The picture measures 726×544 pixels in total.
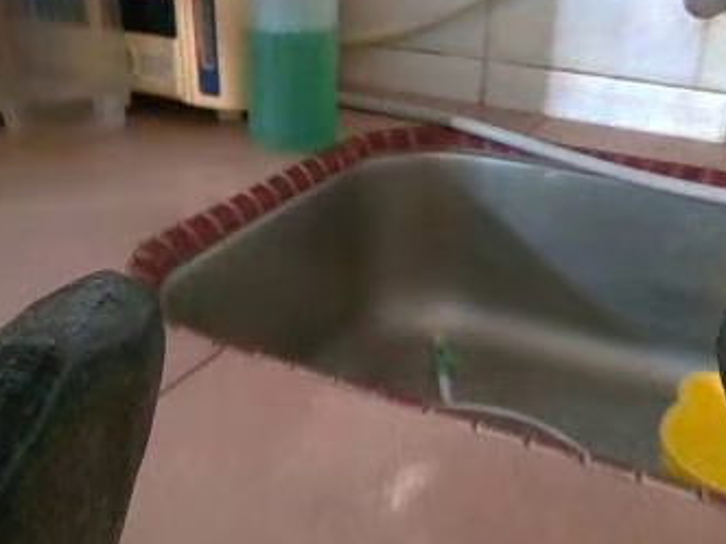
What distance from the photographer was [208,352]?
0.35 m

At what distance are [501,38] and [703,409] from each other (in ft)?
1.05

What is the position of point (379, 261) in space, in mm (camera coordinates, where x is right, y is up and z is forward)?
(12, 8, 634)

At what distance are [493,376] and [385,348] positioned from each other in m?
0.08

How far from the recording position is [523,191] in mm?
610

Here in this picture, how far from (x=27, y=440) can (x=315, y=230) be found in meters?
0.50

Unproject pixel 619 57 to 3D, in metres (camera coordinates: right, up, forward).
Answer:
(0.187, 0.156, 0.631)

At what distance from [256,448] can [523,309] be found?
37.9 centimetres

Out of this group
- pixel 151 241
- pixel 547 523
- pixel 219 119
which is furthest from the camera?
pixel 219 119

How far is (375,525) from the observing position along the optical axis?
26.4 cm

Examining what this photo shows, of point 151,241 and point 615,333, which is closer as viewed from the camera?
point 151,241

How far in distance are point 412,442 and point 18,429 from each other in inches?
9.63

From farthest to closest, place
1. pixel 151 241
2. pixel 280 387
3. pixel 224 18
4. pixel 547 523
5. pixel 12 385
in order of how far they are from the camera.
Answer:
pixel 224 18, pixel 151 241, pixel 280 387, pixel 547 523, pixel 12 385

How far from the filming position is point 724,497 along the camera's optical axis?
0.28 meters

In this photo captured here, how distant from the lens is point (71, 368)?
0.07 metres

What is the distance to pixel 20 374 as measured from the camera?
7.0 centimetres

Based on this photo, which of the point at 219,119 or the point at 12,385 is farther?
the point at 219,119

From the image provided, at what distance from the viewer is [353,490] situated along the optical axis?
0.912 ft

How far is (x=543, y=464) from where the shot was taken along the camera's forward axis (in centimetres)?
29.1

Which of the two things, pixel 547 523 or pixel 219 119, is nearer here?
pixel 547 523

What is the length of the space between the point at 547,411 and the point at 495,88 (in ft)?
0.85

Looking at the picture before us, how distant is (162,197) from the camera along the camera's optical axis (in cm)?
50.8

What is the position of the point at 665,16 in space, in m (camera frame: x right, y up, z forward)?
(0.212, 0.179, 0.605)
